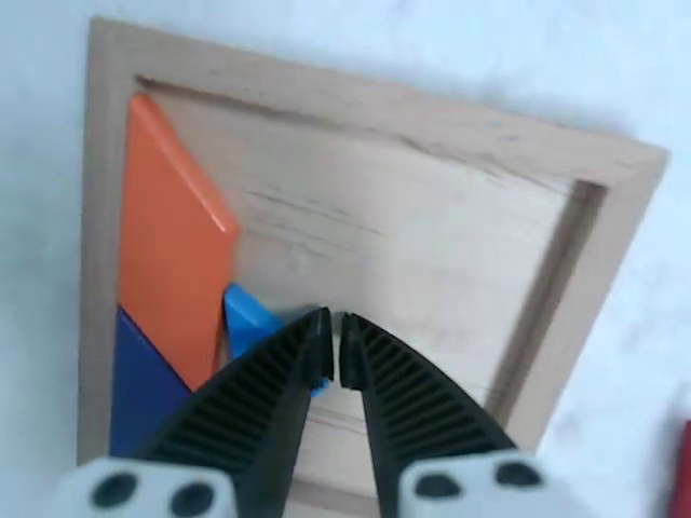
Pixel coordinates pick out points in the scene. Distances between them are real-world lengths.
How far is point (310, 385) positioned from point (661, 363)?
8.8 cm

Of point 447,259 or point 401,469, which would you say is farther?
point 447,259

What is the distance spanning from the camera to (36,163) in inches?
4.63

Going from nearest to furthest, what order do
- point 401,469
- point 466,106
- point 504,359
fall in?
point 401,469 → point 466,106 → point 504,359

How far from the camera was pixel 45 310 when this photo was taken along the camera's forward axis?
132mm

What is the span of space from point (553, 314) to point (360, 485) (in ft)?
0.243

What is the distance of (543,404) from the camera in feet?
0.410

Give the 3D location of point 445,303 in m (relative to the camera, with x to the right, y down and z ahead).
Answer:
(0.022, 0.011, 0.121)

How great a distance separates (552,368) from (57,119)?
0.132 meters

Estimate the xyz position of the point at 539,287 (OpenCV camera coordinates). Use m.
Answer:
(0.044, 0.007, 0.117)

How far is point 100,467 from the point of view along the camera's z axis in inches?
2.93

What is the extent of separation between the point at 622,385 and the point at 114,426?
13.6 cm

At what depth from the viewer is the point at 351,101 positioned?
0.337 feet

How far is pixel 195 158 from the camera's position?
0.368ft

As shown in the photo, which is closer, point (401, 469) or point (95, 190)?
point (401, 469)

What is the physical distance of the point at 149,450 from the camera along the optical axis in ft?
0.270

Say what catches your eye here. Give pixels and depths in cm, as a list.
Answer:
- tray (432,248): 11.6 cm

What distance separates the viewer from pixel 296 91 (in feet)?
0.336
